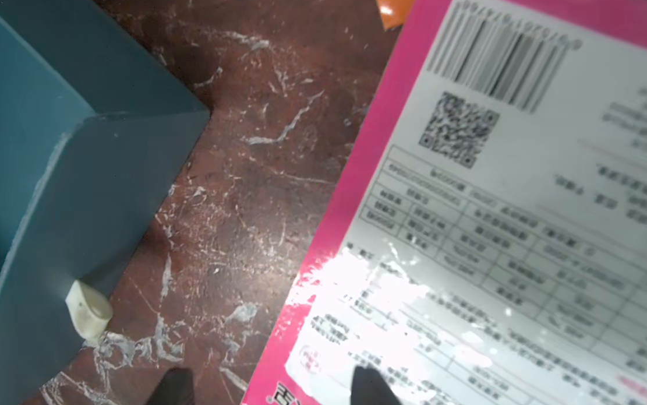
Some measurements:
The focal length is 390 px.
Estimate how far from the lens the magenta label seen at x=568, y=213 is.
11.9 cm
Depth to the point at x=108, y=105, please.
10.9 cm
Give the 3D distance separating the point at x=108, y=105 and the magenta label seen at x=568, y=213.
13.5 cm
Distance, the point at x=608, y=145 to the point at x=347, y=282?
8.4 cm
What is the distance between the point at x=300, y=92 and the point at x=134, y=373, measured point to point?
17.0 cm
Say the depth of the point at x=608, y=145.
11.2 cm
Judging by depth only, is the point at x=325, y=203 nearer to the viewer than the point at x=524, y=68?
nope
